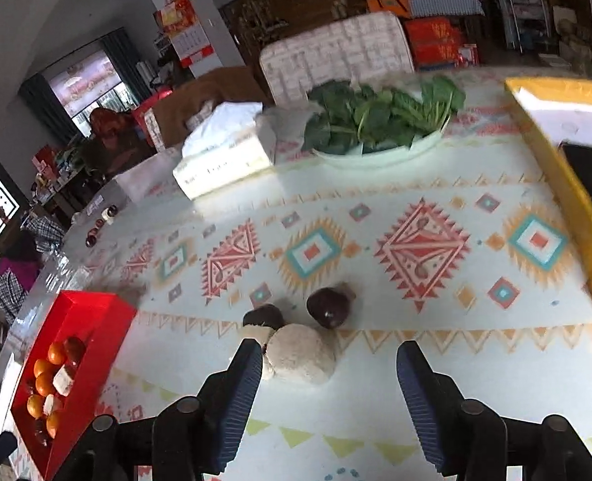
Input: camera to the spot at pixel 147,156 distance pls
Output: Roughly 3.280 metres.
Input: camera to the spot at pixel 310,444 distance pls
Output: Roughly 0.149 metres.
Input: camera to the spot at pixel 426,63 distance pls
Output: Roughly 1.719 metres.
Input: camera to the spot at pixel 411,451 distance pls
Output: Roughly 0.123 metres.
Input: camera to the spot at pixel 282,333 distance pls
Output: Roughly 0.176 metres.
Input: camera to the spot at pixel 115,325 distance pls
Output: Roughly 0.285 metres.
